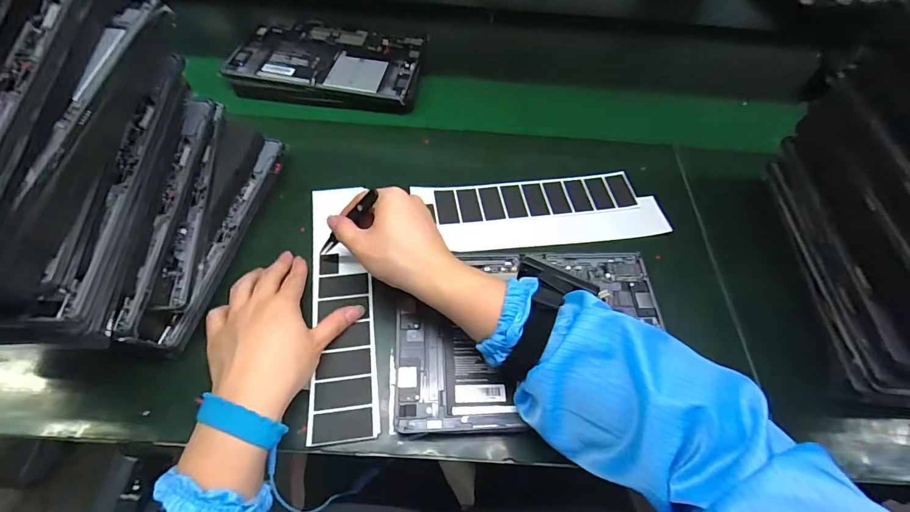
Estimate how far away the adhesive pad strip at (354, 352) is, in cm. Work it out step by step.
Edge pixels: (341, 188), (341, 444)
True size ~ 25.7 cm
Size in the image = 444 - 188 = 256 px
Focal length ~ 410 px
Depth = focal length * true size / size in the image = 410 * 25.7 / 256 = 41.2 cm
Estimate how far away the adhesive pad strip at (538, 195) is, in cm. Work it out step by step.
Edge pixels: (427, 205), (634, 192)
True size ~ 24.6 cm
Size in the image = sqrt((634 - 427)**2 + (205 - 192)**2) = 207 px
Depth = focal length * true size / size in the image = 410 * 24.6 / 207 = 48.7 cm
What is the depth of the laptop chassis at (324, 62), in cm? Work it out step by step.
Edge pixels: (221, 66), (416, 87)
True size ~ 28.4 cm
Size in the image = sqrt((416 - 221)**2 + (87 - 66)**2) = 196 px
Depth = focal length * true size / size in the image = 410 * 28.4 / 196 = 59.4 cm
